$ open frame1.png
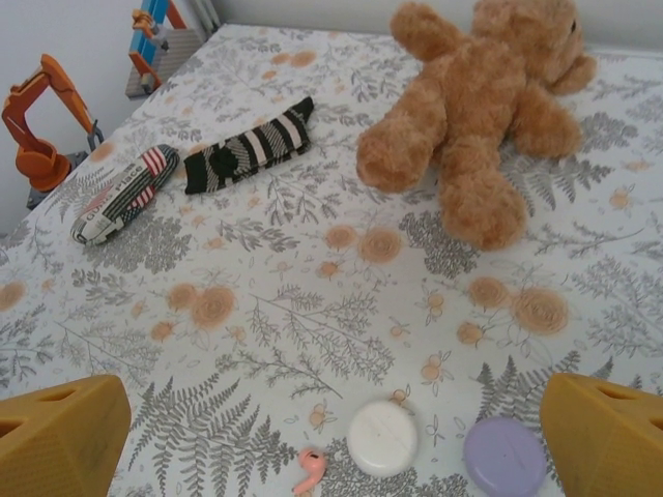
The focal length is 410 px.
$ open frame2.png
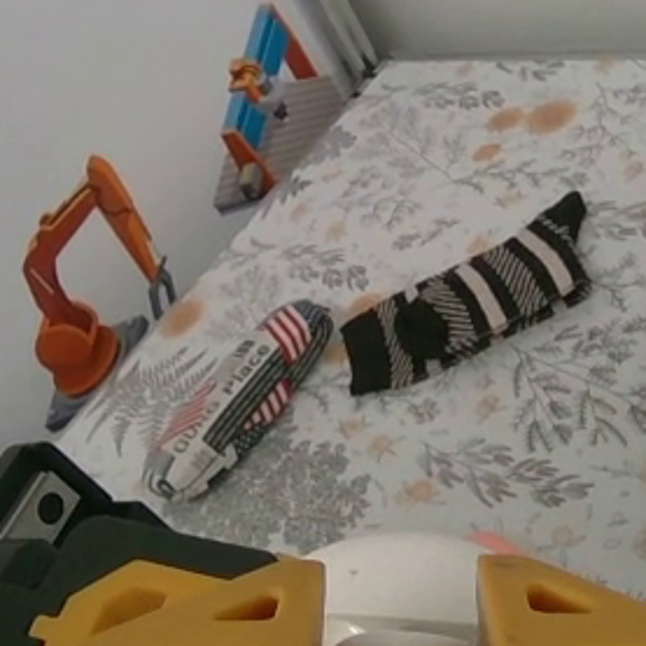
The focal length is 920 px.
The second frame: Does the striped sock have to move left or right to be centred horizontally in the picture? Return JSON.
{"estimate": "left"}
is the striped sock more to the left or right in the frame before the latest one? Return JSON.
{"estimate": "left"}
